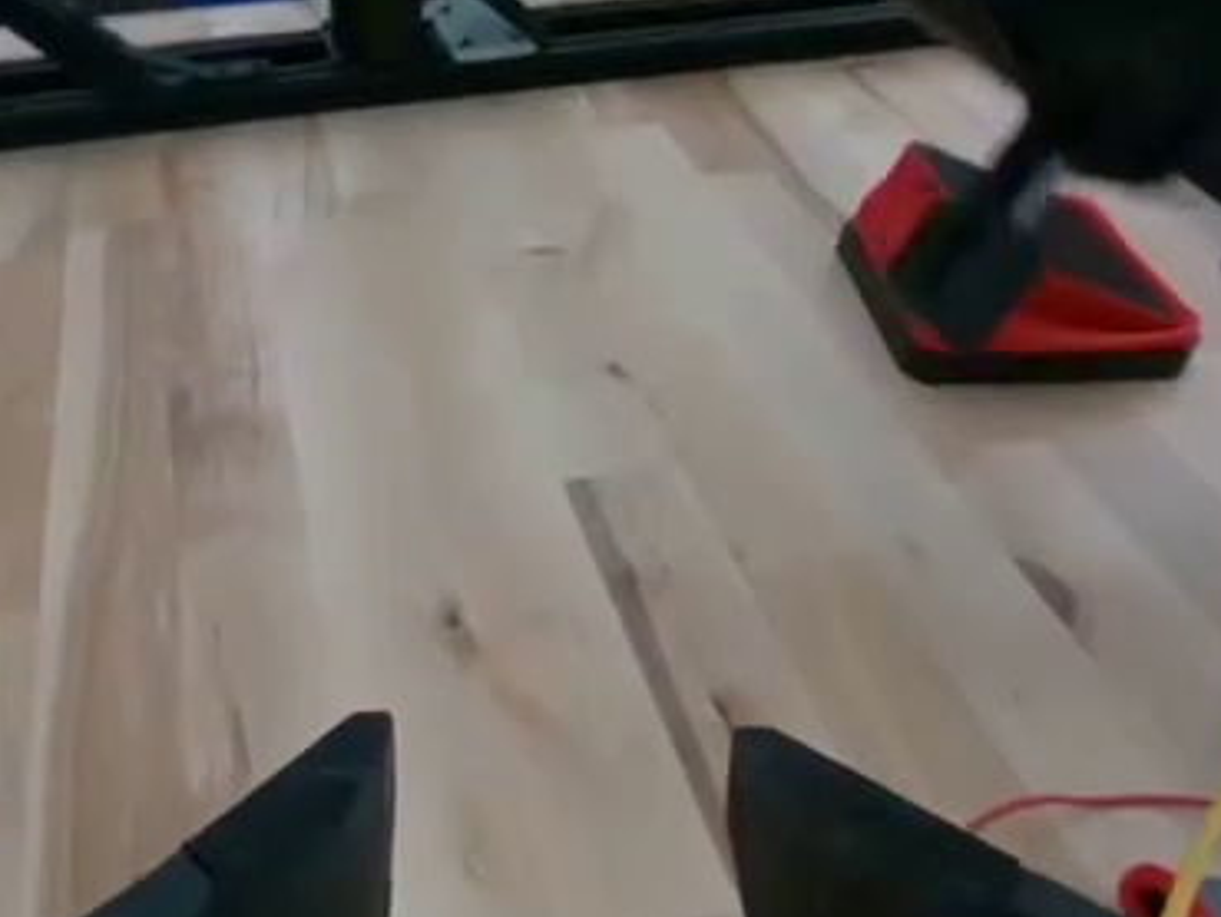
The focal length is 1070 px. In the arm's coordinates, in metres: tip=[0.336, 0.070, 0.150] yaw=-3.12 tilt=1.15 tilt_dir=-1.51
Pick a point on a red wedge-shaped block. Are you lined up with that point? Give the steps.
Red wedge-shaped block: at (1103, 309)
Spot straight below the gripper: below the picture
Error right in the picture ≈ 0.216 m
Error up in the picture ≈ 0.292 m
Picture right, in the arm's axes = (cos(yaw), sin(yaw)) = (cos(-3.12), sin(-3.12)) = (-1.000, -0.022)
Picture up, in the arm's axes = (-sin(yaw), cos(yaw)) = (0.022, -1.000)
Move = error right × picture right + error up × picture up = 0.216 × (-1.000, -0.022) + 0.292 × (0.022, -1.000) = (-0.210, -0.297) m
New position = tip + move = (0.336, 0.070) + (-0.210, -0.297) = (0.126, -0.227) m
Distance to move = √((-0.210)² + (-0.297)²) = 0.364 m
Lined up (within 0.02 m)? 0.364 ≥ 0.02, so no
